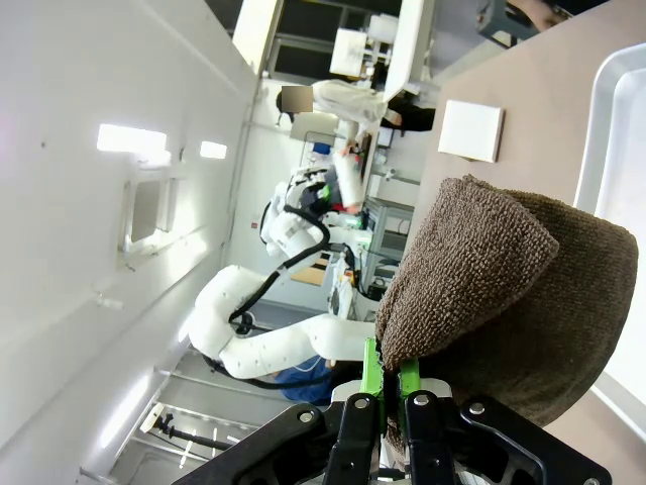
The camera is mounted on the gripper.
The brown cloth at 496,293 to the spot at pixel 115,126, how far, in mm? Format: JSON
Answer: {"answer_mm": 2677}
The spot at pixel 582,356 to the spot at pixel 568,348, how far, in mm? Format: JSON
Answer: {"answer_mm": 10}
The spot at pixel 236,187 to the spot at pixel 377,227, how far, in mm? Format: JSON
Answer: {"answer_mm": 3619}
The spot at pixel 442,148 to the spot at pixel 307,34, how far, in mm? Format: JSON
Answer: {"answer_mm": 5423}
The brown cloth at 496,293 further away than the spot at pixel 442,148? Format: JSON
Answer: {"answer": false}
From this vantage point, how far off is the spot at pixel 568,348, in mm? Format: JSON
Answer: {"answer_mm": 121}
